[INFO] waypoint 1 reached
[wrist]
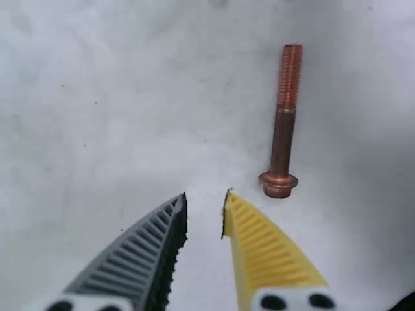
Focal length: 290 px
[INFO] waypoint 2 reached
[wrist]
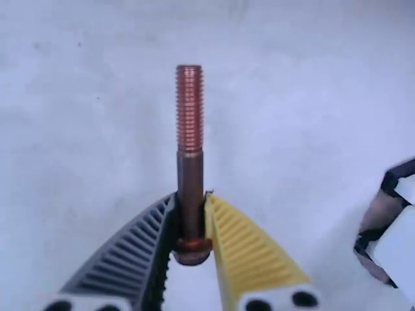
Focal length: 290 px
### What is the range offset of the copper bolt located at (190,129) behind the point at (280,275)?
0.026 m

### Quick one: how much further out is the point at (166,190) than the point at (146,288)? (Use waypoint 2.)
0.101 m

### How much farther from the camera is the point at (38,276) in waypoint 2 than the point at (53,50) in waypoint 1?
0.038 m

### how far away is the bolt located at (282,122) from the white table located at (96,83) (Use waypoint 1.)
0.108 m

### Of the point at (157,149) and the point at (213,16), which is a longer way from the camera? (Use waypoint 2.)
the point at (157,149)

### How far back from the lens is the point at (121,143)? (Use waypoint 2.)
0.168 m

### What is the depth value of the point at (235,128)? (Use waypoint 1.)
0.170 m

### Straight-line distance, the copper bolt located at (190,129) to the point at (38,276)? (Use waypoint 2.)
0.172 m

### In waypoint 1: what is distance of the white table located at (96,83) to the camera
0.169 m

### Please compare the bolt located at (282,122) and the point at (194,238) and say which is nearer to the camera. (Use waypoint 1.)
the bolt located at (282,122)

